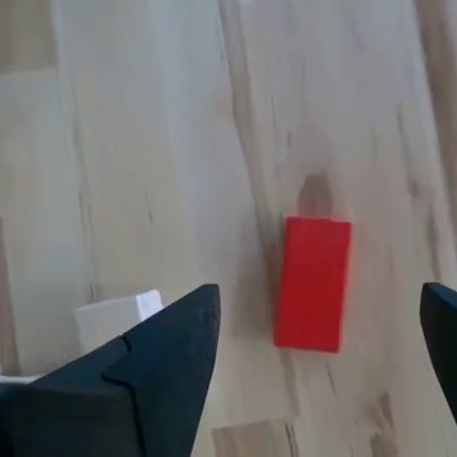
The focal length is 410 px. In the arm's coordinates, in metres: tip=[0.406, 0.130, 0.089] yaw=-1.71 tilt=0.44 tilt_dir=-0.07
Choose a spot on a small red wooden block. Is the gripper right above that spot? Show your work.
Small red wooden block: pixel (312, 282)
Where the gripper would land: (314, 283)
Offset right in the image: about 0.000 m
Offset up in the image: about 0.001 m
Image right, in the arm's axes = (cos(yaw), sin(yaw)) = (cos(-1.71), sin(-1.71)) = (-0.139, -0.990)
Image up, in the arm's axes = (-sin(yaw), cos(yaw)) = (0.990, -0.139)
Move = offset right * image right + offset up * image up = 0.000 * (-0.139, -0.990) + 0.001 * (0.990, -0.139) = (0.001, 0.000) m
Target = tip + move = (0.406, 0.130) + (0.001, 0.000) = (0.407, 0.130) m
Length of the move = sqrt(0.001^2 + 0.000^2) = 0.001 m
Lined up (within 0.02 m)? 0.001 < 0.02, so yes
